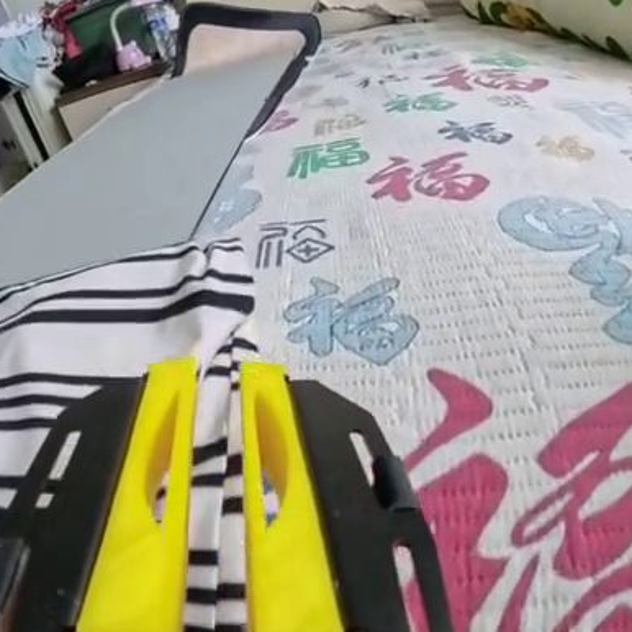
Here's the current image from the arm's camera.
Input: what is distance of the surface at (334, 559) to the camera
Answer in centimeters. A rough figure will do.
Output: 7 cm
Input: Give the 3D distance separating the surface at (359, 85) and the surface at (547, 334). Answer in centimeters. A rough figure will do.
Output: 69 cm
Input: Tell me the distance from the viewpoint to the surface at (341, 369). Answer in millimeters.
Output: 267 mm
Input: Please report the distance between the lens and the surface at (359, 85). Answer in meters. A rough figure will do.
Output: 0.81 m
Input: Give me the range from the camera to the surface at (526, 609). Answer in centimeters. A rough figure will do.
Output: 16 cm
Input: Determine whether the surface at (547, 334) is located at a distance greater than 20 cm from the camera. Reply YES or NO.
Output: YES
